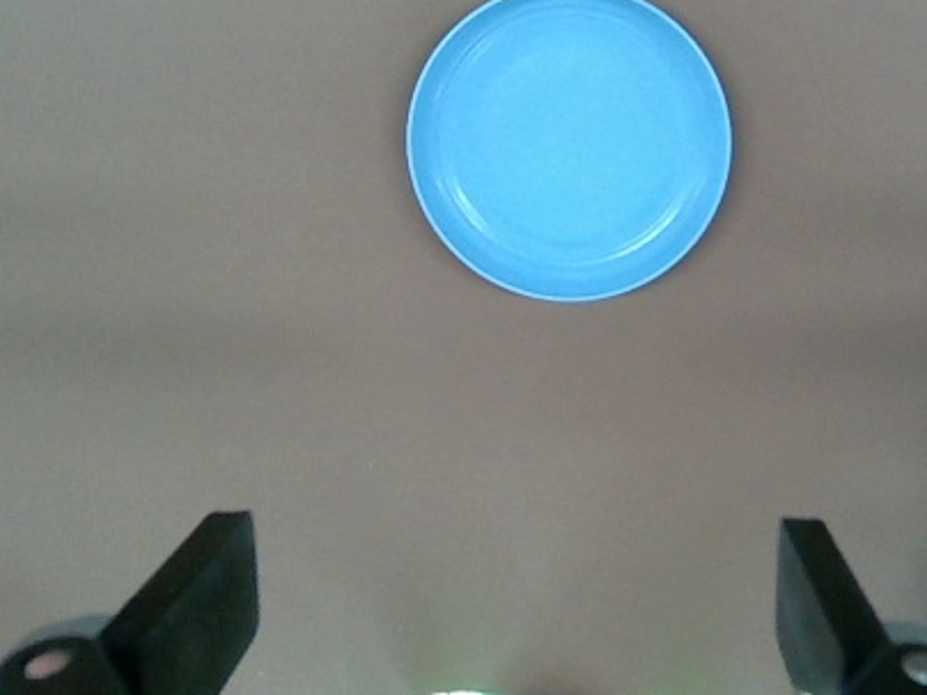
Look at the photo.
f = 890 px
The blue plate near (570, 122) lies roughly 41.7 cm from the fingertips.
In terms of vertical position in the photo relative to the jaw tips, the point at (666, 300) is further up.
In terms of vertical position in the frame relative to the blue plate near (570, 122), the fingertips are further down.
